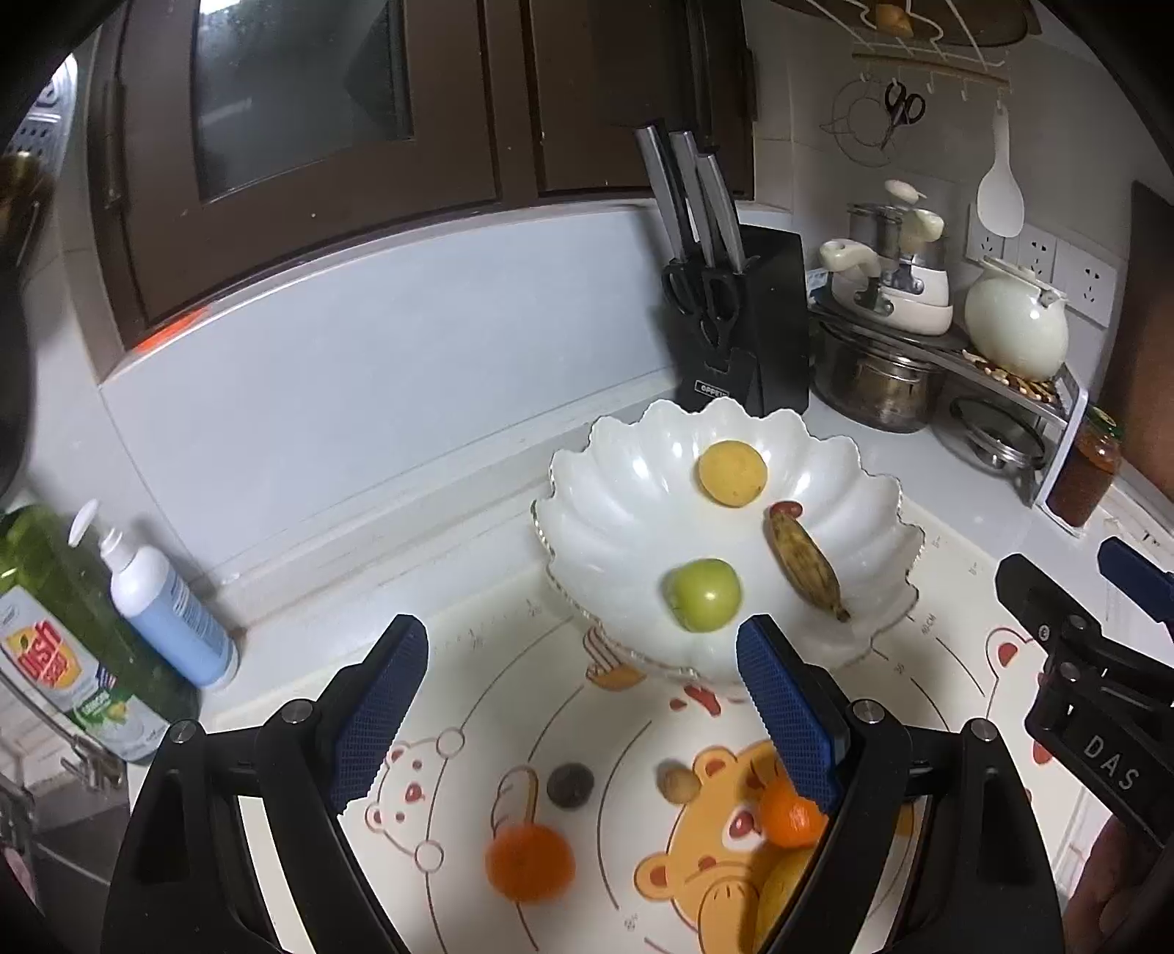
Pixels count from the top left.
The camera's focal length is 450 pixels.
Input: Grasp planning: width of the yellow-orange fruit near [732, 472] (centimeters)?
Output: about 5.9 centimeters
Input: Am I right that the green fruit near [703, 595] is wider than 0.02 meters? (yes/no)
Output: yes
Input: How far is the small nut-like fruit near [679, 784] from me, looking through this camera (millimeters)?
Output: about 205 millimeters
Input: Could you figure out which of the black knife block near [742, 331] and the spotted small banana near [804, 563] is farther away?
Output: the black knife block
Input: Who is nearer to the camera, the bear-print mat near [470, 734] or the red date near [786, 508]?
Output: the bear-print mat
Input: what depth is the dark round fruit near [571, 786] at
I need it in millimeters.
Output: about 224 millimeters
